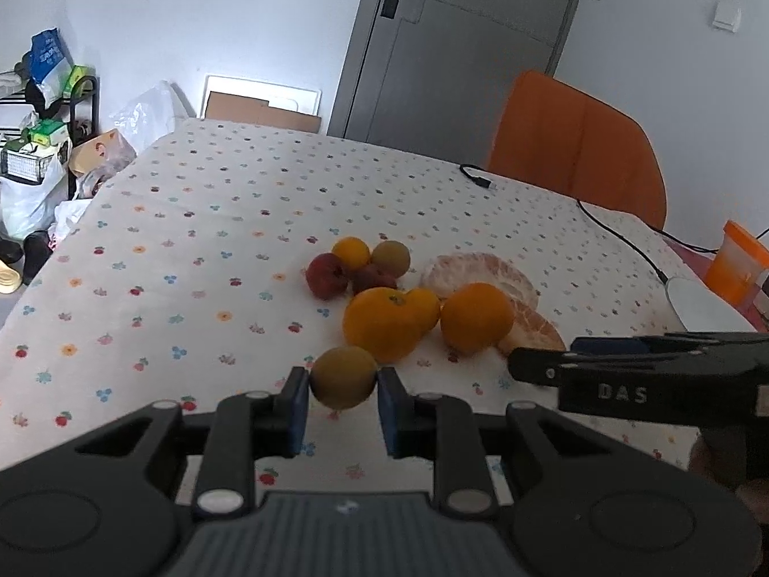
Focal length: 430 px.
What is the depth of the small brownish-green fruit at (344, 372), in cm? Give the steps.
Physical size ~ 2.4 cm
Edge pixels: (329, 407), (357, 346)
Size in the image = sqrt((357 - 329)**2 + (407 - 346)**2) = 67 px
Distance from the camera = focal length * physical size / size in the image = 430 * 2.4 / 67 = 15.4 cm
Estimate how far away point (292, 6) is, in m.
1.361
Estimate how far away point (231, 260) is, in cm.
25.3
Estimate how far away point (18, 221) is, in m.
1.184
